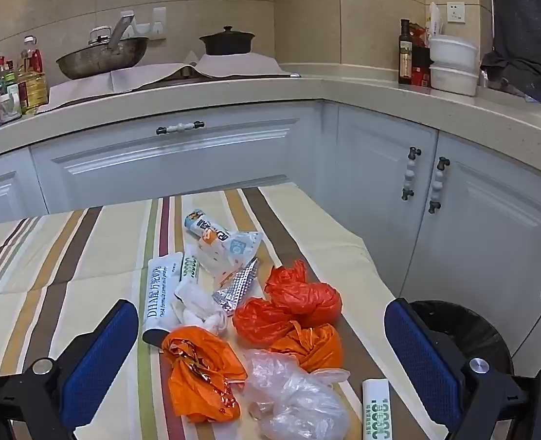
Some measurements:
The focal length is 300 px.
Input: Quick one: depth of the spot at (187, 93)? No need to be exact.
Output: 64 cm.
Input: In this picture, how far from the camera is the spot at (279, 58)? No need to be exact.
Output: 119 cm.
Input: Is the spot at (18, 201) more remote from the camera than the spot at (294, 351)?
Output: Yes.
Input: What is the true 3D distance from the spot at (187, 93) to the spot at (18, 201)? No need to be exact.
Output: 51 cm.
Input: Which one is deeper in the image, the spot at (408, 315) or the spot at (318, 151)?
Output: The spot at (318, 151).
Input: What depth would a depth sensor at the camera report for the spot at (167, 23)? No need to be exact.
Output: 96 cm.
